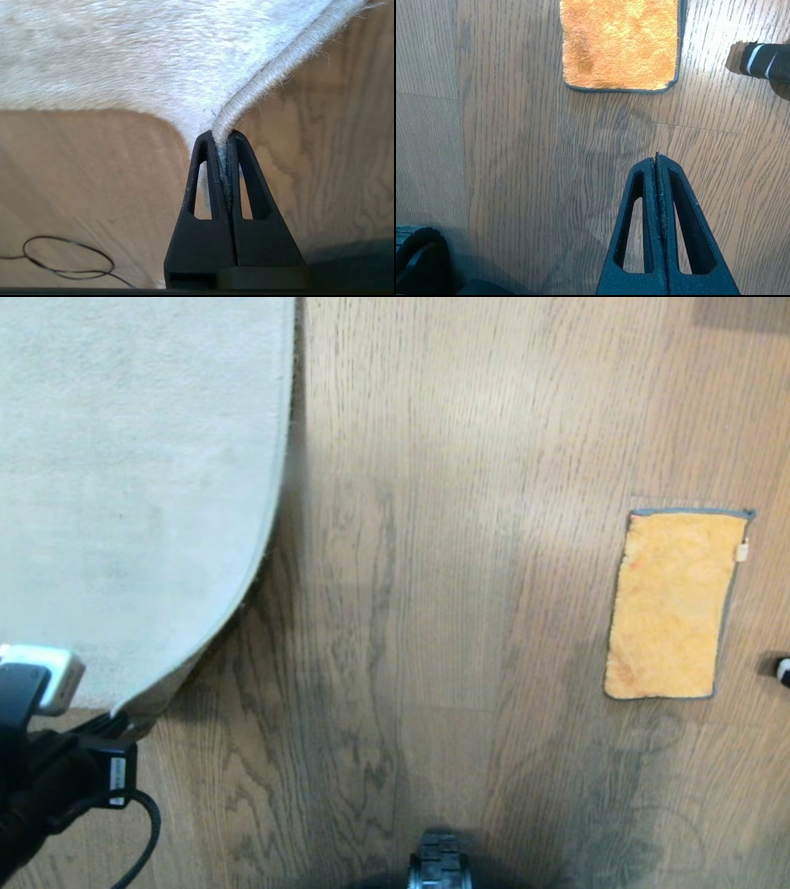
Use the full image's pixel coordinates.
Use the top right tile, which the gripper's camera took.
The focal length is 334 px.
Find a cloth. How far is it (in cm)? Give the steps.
Position in the image: (620, 39)
Edges: (563, 43), (681, 43)
Size in the image = 681 - 563 = 118 px
Real size ~ 14.1 cm
Distance = focal length * real size / size in the image = 334 * 14.1 / 118 = 39.9 cm
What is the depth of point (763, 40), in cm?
39.2
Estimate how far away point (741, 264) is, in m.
0.505
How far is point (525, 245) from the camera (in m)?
0.510
